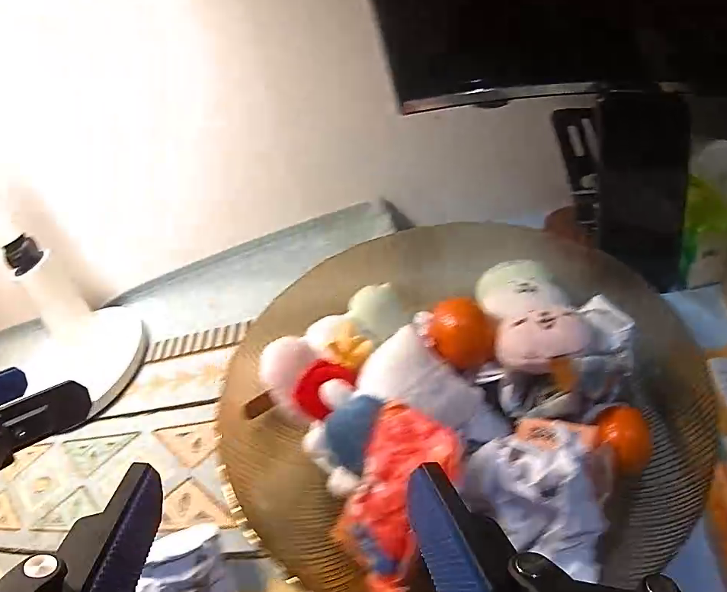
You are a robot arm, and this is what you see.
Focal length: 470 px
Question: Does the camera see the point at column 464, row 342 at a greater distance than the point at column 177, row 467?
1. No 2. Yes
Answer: 1

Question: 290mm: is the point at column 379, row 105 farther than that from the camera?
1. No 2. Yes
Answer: 2

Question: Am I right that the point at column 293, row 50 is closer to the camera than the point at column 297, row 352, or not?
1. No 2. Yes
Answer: 1

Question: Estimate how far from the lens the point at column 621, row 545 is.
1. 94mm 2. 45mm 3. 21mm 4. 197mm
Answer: 4

